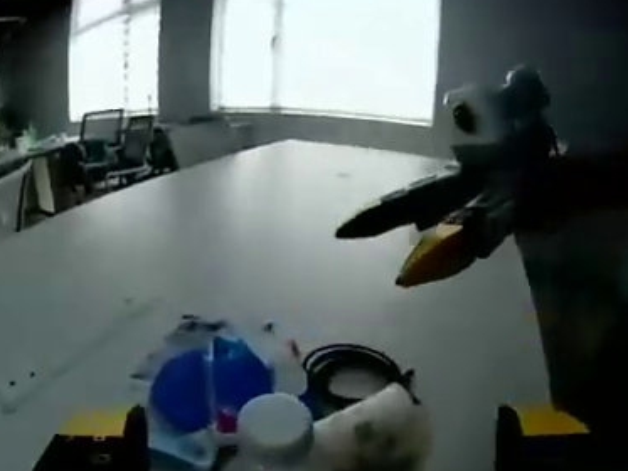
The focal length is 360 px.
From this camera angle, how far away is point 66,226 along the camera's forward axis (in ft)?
2.534

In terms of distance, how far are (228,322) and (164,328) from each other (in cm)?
9.1

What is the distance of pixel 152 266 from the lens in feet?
1.927

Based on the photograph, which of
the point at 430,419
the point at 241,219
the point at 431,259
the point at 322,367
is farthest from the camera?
the point at 241,219

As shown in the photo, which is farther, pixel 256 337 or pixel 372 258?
pixel 372 258

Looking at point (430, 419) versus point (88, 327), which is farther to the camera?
point (88, 327)

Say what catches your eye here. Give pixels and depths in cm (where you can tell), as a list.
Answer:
- strip (69,357): 37.4 cm
- white table (238,236): 68.9 cm
- paper cup (376,434): 26.1 cm
- coiled black cable (356,367)
- blue tissue pack (207,387): 34.2 cm

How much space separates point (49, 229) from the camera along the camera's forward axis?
756 millimetres

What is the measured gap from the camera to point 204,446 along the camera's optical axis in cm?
28.1

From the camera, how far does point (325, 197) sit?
0.889 m

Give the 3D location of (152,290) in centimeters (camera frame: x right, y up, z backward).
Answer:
(-25.9, -8.6, -52.4)

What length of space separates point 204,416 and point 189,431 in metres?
0.023

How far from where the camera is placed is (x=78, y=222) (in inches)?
31.16

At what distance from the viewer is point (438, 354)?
394 mm

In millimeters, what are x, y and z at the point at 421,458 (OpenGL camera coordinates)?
(94, -205, -269)

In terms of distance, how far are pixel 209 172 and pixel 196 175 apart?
0.051 metres

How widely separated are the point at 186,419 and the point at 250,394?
0.073 m

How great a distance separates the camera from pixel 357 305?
0.486 metres
